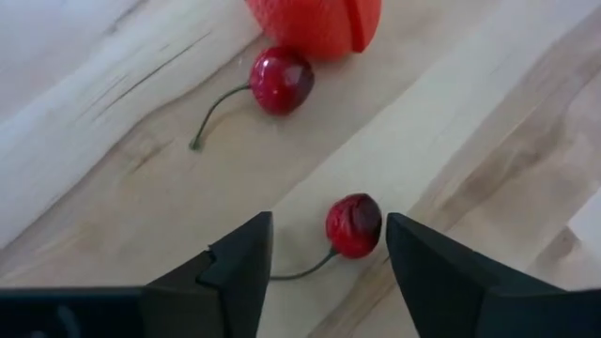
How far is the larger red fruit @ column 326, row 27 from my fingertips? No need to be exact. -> 7 cm
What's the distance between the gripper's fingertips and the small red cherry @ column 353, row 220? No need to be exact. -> 1 cm
